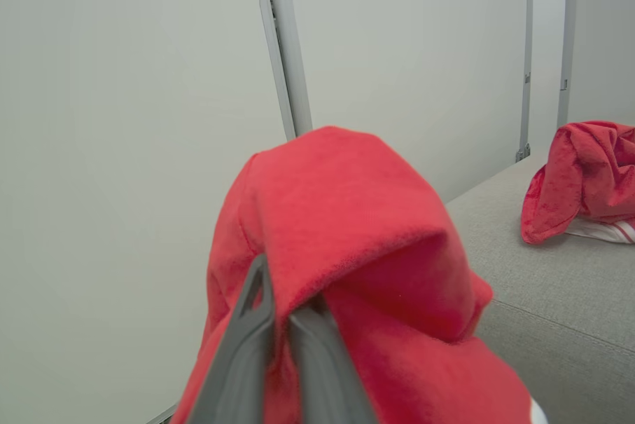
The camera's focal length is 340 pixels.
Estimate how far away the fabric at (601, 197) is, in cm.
42.6
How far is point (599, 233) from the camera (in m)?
0.43
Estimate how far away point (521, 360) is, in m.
0.39
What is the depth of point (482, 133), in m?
1.19
